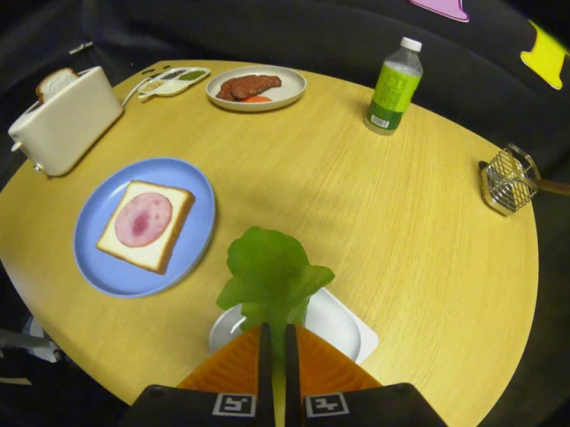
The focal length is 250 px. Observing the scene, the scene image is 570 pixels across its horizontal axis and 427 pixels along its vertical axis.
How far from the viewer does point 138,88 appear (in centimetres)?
53.1

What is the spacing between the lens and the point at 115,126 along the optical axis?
1.442 feet

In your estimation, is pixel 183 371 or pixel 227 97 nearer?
pixel 183 371

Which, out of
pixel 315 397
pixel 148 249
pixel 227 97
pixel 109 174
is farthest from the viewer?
pixel 227 97

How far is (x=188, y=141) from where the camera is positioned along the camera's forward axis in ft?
1.310

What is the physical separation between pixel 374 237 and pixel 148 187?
30.6 centimetres

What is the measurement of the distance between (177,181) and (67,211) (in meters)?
0.237

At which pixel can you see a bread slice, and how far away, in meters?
[166,236], 0.268 meters

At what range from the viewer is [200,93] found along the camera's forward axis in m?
0.493

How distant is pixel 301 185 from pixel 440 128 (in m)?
0.383

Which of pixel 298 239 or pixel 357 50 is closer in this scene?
pixel 298 239

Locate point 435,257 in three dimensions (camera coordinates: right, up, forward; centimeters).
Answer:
(20.1, -6.2, 28.6)

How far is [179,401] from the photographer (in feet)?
0.180

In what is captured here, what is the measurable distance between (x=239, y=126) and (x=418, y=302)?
41.9 centimetres

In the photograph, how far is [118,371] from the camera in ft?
0.630

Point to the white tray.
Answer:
(339,324)

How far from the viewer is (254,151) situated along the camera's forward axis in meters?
0.384

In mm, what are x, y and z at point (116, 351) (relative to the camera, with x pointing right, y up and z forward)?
(-207, -188, 207)

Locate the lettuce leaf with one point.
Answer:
(273, 273)

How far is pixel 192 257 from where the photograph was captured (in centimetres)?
27.1

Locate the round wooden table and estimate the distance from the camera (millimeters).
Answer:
(382,237), 302 millimeters
